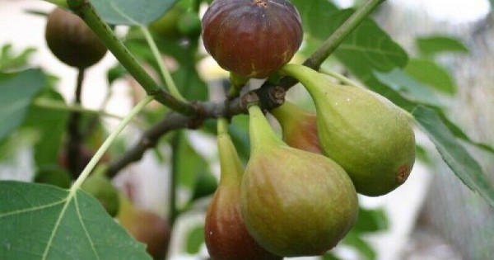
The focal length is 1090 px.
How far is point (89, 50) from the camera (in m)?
0.643
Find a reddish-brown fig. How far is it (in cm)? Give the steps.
Location: (72, 40)
Endpoints: (48, 16), (96, 62)
Span in the image = √((96 − 48)² + (62 − 16)²) = 66 px
Actual span ≈ 3.9 cm
Distance = focal length × actual span ÷ span in the image = 1090 × 3.9 ÷ 66 = 64.4 cm
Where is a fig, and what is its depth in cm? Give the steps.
Location: (361, 132)
Endpoints: (294, 64), (404, 180)
Span in the image = √((404 − 294)² + (180 − 64)²) = 160 px
Actual span ≈ 7.4 cm
Distance = focal length × actual span ÷ span in the image = 1090 × 7.4 ÷ 160 = 50.4 cm
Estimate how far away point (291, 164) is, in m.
0.492
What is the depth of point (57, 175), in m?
0.690
